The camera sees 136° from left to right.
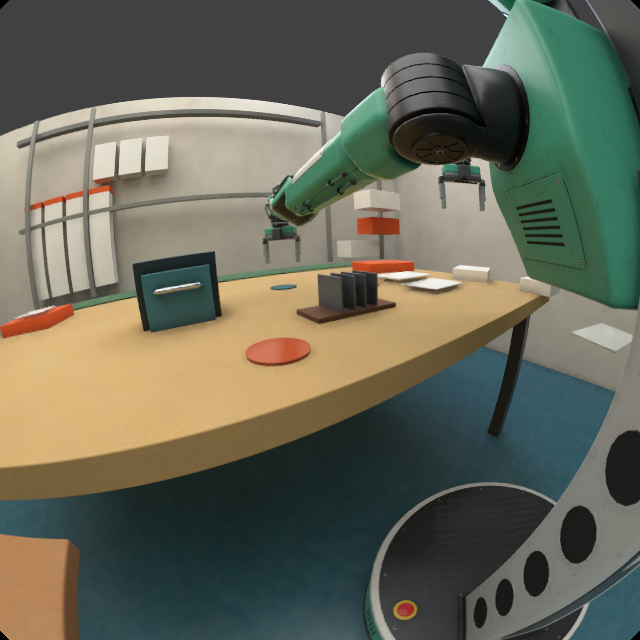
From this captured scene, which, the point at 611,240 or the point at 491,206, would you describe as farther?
the point at 491,206

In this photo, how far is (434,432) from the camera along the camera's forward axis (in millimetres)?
1180

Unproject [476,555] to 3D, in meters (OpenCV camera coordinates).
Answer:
(0.352, 0.529, 0.363)

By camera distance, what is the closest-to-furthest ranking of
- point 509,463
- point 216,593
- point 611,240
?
1. point 611,240
2. point 216,593
3. point 509,463

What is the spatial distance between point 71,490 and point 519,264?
2.464 meters

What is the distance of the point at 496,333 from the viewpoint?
0.521 meters

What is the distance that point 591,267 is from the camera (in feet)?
0.463

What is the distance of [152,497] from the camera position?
0.792 m

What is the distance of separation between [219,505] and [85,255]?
1653 millimetres

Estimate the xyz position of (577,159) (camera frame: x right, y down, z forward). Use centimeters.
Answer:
(19.2, -12.0, 10.7)

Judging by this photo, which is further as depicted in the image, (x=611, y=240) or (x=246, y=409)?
(x=246, y=409)

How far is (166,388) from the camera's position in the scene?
0.968ft

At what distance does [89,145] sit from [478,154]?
2.106 meters

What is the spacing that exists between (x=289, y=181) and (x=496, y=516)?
94.3 centimetres

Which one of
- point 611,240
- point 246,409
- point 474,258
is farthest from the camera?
point 474,258

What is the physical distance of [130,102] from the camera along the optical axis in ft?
3.807

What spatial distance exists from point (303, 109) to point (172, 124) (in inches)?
44.85

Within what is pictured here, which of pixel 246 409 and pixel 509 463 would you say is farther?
pixel 509 463

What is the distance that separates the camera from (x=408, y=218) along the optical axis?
101.62 inches

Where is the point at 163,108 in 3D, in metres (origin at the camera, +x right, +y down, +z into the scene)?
(-1.166, -1.576, 1.318)

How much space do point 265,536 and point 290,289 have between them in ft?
2.917

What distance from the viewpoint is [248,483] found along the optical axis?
3.087 ft

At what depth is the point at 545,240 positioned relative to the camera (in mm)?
204
